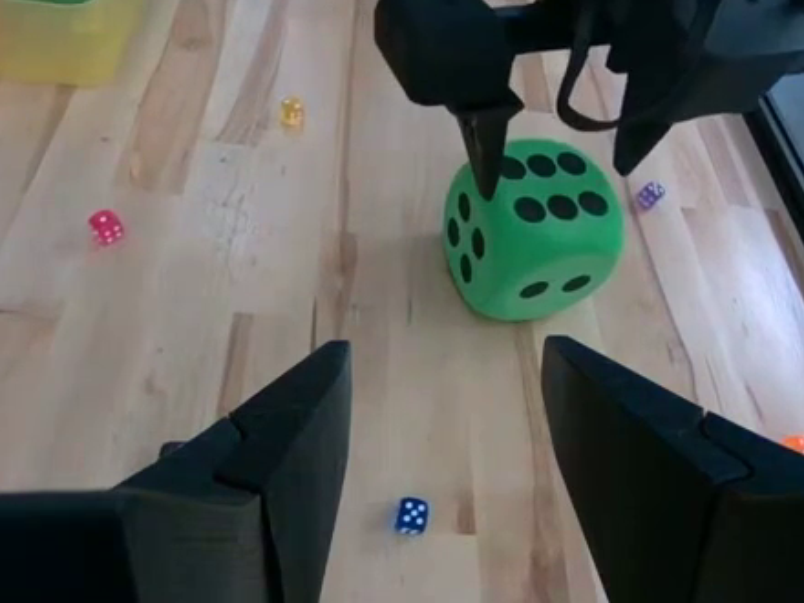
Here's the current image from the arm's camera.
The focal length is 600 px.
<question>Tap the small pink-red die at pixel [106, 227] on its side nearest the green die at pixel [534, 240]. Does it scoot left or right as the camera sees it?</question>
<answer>Left.</answer>
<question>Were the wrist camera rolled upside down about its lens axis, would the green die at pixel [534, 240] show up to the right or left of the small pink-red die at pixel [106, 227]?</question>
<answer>Left.</answer>
